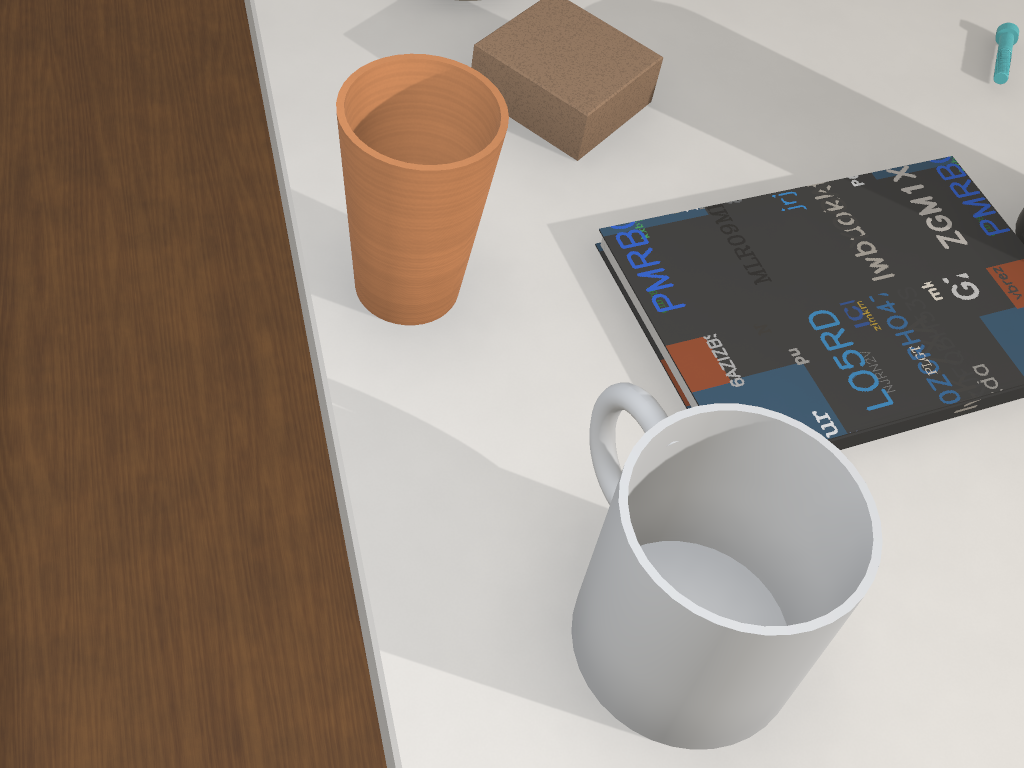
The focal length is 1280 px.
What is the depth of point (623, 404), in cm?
45.1
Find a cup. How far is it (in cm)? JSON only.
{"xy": [410, 202], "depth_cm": 48.5}
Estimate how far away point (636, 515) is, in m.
0.473
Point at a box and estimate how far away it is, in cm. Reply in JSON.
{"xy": [567, 74], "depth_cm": 62.4}
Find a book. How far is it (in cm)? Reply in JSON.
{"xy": [835, 300], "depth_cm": 58.2}
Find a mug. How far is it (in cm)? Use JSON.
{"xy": [729, 550], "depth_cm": 49.9}
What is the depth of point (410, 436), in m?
0.522
